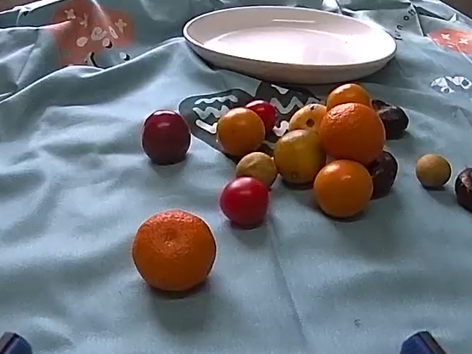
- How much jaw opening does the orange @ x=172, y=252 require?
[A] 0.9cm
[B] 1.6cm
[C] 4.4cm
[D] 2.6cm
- [C] 4.4cm
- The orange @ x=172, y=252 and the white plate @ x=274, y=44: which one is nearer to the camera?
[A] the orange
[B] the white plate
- [A] the orange
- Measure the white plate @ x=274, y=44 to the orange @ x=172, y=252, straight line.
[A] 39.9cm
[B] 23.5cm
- [A] 39.9cm
